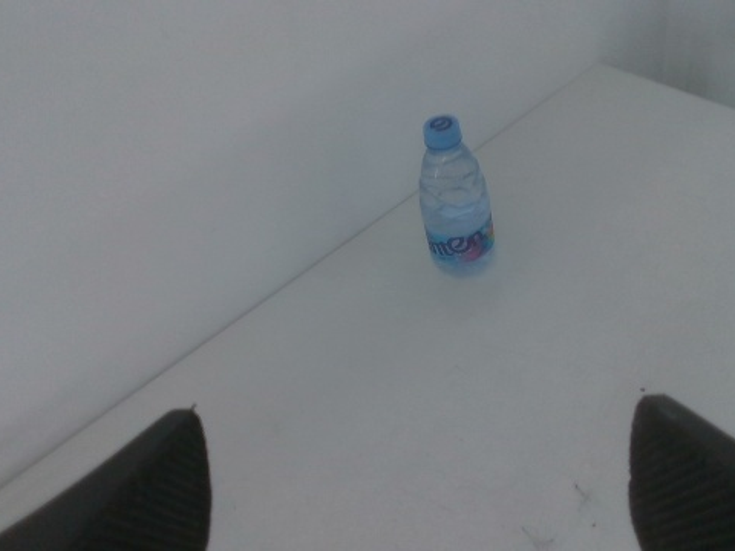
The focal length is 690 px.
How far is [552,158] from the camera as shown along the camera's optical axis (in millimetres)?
771

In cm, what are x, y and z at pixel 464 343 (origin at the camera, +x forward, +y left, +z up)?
(62.9, -8.9, -6.2)

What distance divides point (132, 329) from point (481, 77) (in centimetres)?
45.1

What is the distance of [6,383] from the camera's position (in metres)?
0.60

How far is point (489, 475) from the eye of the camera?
1.767ft

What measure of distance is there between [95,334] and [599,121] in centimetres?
58.2

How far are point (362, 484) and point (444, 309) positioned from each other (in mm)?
187

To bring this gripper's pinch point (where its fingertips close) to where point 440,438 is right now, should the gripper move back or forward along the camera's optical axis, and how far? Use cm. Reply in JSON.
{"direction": "forward", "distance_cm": 45.2}

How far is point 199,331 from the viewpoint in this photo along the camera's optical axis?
703 mm

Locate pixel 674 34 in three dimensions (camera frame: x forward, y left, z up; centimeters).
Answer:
(95.4, -42.9, 33.8)

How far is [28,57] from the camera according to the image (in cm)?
48.3

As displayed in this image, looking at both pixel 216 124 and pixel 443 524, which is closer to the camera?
pixel 443 524

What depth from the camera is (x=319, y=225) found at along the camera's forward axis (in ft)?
2.39

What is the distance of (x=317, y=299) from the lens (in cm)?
71.5

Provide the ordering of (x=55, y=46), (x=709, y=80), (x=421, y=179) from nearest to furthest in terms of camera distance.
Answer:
(x=55, y=46), (x=421, y=179), (x=709, y=80)

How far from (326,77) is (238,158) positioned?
0.364ft

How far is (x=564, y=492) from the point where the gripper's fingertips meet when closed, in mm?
439

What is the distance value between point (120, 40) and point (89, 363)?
29.1 centimetres

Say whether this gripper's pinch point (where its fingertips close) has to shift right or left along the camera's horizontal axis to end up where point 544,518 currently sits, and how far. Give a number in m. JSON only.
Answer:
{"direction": "right", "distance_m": 0.120}

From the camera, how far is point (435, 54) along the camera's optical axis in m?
0.71

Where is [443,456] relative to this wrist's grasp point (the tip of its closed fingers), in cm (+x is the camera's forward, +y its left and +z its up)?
(44.1, -5.1, -11.8)

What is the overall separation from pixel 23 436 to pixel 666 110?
740 millimetres

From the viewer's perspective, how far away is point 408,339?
64.9 centimetres

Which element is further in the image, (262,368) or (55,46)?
(262,368)

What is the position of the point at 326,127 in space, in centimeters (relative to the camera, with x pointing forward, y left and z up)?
(67.0, 3.9, 14.2)

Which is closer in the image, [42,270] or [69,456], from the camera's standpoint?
[42,270]

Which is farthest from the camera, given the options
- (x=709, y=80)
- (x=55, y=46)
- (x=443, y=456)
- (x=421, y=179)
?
(x=709, y=80)
